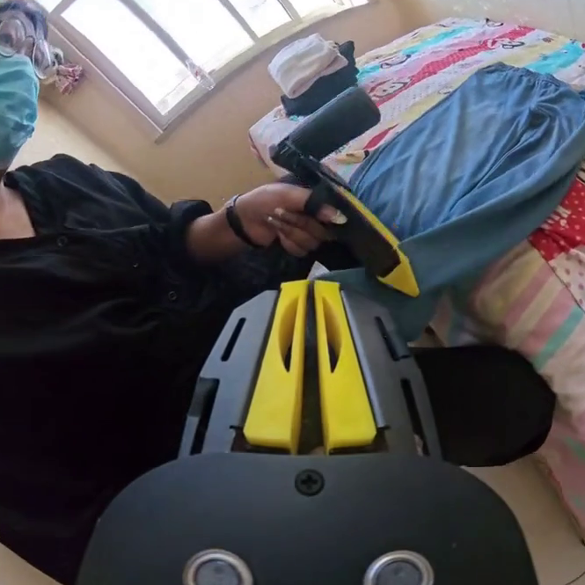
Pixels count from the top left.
From where the camera is, is point [466, 299] the more distant one compared to point [344, 85]? (yes/no) Answer: no
From where the camera is, is point [478, 414] the more distant one compared to point [215, 135]? (yes/no) Answer: no
From where the camera is, is point [266, 489] the more distant one compared to point [392, 99]? (yes/no) Answer: no
Is the gap between the camera and point [183, 137] smaller than 3000 mm? (yes/no) Answer: yes
Please compute the straight-line distance between point [392, 99] and point [478, 414]. Measure in millimeters. Digits only. Answer: 798
